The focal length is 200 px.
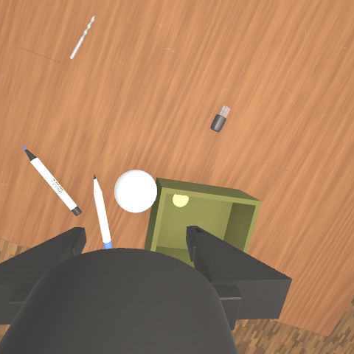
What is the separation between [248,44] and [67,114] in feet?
0.896

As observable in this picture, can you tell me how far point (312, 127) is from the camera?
0.349 metres

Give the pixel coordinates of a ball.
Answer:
[135,191]

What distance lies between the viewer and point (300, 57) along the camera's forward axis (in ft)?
1.053

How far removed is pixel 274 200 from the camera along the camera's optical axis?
14.30 inches

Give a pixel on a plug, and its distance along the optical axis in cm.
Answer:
(220,118), 30.1 cm

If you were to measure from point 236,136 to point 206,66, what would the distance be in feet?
0.366

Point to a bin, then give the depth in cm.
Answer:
[200,214], 33.6 cm

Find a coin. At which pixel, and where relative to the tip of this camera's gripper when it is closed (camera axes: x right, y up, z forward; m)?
(180,200), offset (0.030, -0.001, 0.195)

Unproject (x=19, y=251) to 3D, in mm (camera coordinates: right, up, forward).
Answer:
(-885, -420, 1046)

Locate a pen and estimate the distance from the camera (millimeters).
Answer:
(53, 182), 269 millimeters

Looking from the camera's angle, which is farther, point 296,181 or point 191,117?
point 296,181

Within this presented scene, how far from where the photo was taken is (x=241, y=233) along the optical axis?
1.011 ft

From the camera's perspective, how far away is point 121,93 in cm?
27.5

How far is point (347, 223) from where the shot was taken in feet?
1.332

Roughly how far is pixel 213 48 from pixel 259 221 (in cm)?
28.3

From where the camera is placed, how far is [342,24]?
1.062ft

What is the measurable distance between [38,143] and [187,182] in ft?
0.727

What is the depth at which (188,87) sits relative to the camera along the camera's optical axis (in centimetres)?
29.4

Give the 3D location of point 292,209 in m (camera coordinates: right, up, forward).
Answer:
(0.198, -0.056, 0.374)

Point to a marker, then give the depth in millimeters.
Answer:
(102, 214), 292 millimeters
